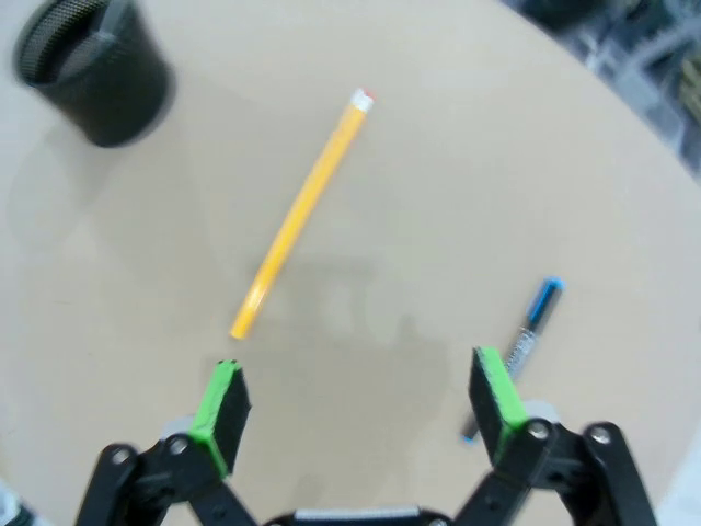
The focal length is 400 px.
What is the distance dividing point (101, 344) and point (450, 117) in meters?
0.291

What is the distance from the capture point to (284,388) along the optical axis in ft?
0.793

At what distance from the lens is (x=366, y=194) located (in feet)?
0.844

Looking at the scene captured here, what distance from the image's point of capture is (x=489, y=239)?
267 mm

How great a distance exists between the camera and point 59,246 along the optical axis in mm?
225

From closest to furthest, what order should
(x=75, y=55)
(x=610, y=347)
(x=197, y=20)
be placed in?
1. (x=75, y=55)
2. (x=197, y=20)
3. (x=610, y=347)

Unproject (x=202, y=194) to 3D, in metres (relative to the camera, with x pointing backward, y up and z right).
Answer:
(-0.242, 0.051, -0.096)

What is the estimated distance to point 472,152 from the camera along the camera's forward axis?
0.887 feet

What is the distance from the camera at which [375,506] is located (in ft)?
0.801

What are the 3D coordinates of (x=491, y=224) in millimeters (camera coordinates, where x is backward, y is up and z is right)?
(-268, 34, 99)

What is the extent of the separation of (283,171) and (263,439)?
17.4cm

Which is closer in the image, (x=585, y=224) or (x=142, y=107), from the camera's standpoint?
(x=142, y=107)

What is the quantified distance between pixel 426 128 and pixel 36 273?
0.299 metres

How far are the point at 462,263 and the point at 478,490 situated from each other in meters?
0.204

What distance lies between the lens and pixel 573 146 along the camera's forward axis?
28.4 centimetres

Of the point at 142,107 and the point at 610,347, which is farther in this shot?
the point at 610,347

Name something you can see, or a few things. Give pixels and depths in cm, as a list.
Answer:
- blue pen (515, 355): 25.8 cm

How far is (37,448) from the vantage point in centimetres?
21.1
